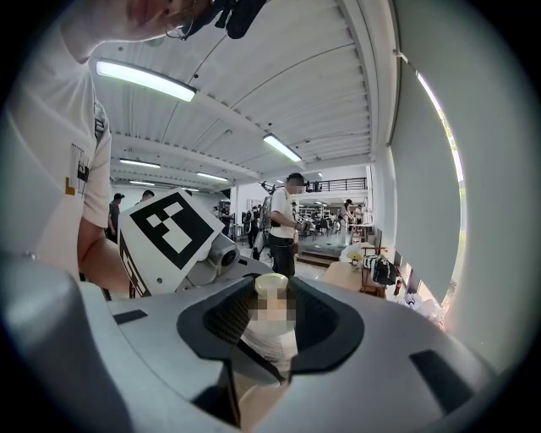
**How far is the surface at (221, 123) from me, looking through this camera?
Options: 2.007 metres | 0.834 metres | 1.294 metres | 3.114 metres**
2.007 metres

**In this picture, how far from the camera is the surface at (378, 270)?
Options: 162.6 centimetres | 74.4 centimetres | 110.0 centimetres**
110.0 centimetres

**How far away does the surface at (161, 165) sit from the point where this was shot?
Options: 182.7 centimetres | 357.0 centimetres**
357.0 centimetres

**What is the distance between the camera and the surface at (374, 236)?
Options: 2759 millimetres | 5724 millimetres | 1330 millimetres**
2759 millimetres

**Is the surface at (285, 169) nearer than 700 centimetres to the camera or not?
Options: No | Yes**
Yes

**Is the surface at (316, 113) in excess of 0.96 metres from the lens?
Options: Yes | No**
Yes

